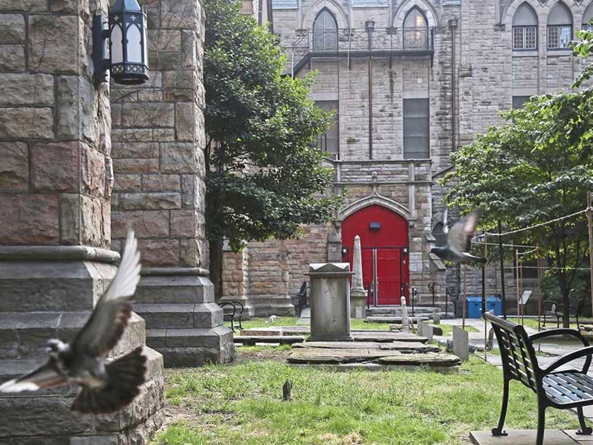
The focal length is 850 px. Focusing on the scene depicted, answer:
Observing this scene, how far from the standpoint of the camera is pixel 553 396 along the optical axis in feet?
18.8

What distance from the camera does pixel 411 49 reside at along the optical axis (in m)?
39.9

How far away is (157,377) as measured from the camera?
22.6 feet

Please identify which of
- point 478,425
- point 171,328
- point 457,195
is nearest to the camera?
point 478,425

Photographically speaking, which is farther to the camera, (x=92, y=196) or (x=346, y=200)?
(x=346, y=200)

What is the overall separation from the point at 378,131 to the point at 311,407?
3288cm

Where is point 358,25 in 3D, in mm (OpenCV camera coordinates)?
(2971, -9375, 40455)

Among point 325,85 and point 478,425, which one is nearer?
point 478,425

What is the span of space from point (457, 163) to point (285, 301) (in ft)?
29.4

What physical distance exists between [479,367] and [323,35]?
1188 inches

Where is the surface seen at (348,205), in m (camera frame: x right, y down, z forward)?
(2.18, -0.70, 35.73)

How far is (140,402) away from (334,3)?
36.5 metres

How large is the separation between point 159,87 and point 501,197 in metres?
12.9

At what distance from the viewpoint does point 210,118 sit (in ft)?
58.4

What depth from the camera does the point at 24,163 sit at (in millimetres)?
5988

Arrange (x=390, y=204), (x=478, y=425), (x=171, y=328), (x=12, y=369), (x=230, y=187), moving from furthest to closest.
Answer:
(x=390, y=204) > (x=230, y=187) > (x=171, y=328) > (x=478, y=425) > (x=12, y=369)

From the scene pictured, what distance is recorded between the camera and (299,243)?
35046 millimetres

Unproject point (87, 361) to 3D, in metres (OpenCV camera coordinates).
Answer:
(-0.71, 0.47, 2.91)

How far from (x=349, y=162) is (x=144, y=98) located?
80.9 ft

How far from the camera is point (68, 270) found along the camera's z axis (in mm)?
5903

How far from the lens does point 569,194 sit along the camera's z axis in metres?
21.3

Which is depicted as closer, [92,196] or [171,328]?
[92,196]

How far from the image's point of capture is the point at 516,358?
660 centimetres
